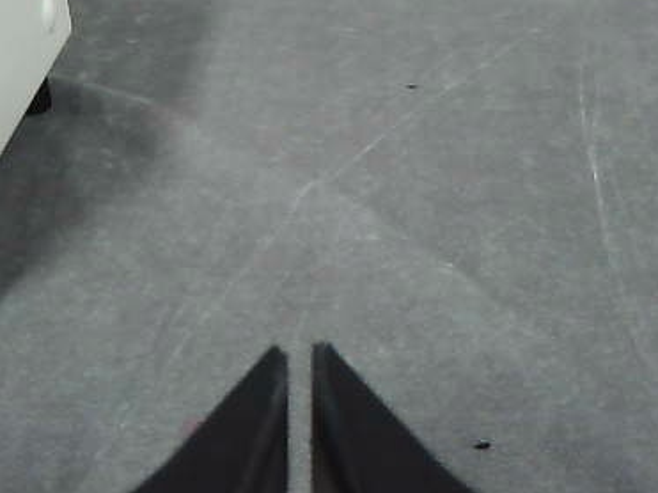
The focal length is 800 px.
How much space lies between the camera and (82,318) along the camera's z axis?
296 mm

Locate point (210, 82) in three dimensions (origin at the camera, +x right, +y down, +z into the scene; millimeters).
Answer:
(-67, -93, 443)

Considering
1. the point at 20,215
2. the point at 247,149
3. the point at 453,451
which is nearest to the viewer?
the point at 453,451

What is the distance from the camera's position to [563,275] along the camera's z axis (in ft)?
1.05

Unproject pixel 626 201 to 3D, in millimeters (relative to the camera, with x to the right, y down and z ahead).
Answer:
(132, -21, 362)

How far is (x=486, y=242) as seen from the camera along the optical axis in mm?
337

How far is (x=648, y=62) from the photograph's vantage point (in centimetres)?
47.3

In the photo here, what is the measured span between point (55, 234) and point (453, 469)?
187mm

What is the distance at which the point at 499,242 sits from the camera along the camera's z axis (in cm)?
33.8

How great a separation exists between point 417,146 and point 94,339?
0.19m

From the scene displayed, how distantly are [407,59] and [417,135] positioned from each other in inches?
3.49

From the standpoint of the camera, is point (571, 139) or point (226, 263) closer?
point (226, 263)

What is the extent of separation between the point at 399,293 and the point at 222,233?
0.263 feet

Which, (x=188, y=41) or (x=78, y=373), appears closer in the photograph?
(x=78, y=373)

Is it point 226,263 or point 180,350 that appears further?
point 226,263

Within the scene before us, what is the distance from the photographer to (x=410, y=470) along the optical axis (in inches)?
3.38

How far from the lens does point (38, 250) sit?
1.061ft

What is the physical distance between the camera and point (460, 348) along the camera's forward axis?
28.9 cm

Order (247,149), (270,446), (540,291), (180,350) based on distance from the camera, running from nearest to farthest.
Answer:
(270,446) → (180,350) → (540,291) → (247,149)

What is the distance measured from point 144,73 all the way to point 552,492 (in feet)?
1.03

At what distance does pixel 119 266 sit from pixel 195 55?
194 millimetres

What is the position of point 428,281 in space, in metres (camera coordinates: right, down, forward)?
(0.039, 0.013, 0.317)

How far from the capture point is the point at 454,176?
0.37 metres
